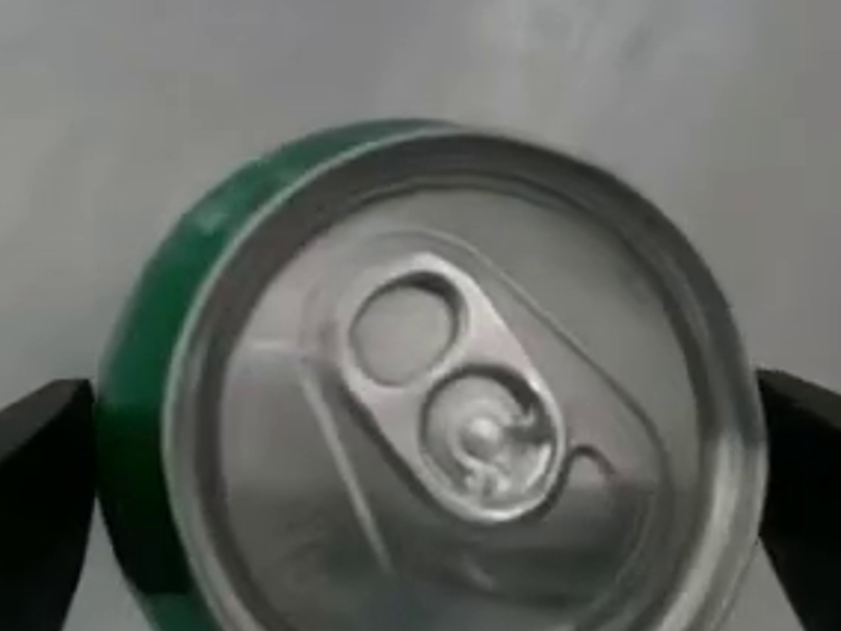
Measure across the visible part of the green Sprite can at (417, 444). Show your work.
Real size ≈ 6.4 cm
Opposite edges: (99, 444), (762, 444)
Size in the image = 762 − 99 = 663 px
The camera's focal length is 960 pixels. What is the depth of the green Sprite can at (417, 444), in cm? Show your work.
Depth = focal length × real size / size in the image = 960 × 6.4 / 663 = 9.3 cm
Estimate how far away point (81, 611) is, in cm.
18.9
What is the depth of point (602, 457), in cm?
9.0
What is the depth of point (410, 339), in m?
0.089
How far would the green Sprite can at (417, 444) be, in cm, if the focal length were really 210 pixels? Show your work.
Depth = focal length × real size / size in the image = 210 × 6.4 / 663 = 2.0 cm
